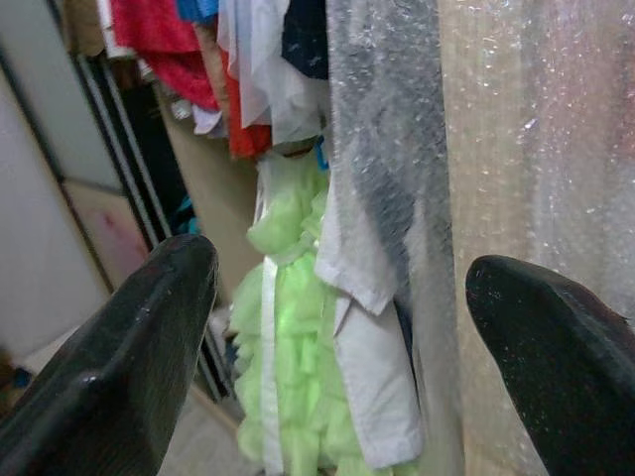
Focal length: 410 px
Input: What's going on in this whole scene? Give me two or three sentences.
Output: Several garments hang in a storage area, with red, white and dark pieces near the top and a ruffled pale green dress lower down. On the right, shiny translucent coverings hang over whatever is behind them. Two dark gripper fingers reach in from the lower left and right, and the background on the left is blurry.
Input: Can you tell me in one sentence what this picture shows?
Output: It shows clothes hanging in a closet-like space, including a frilly light green dress, seen between two dark gripper fingers.
Input: With the point at [365, 395] as zero, what's the depth of the light green frilly dress located at [289, 328]? [cm] A rough figure will do.
Output: 14 cm
Input: Judging from the image, how far is the light green frilly dress located at [289, 328] from the point at [567, 336]? [cm] A rough figure will do.
Output: 65 cm
Input: Ranking the point at [177, 98] and the point at [567, 336] by distance from the camera, which comes out farther?
Output: the point at [177, 98]
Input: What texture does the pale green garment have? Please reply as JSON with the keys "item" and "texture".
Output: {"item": "pale green dress", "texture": "ruffled"}
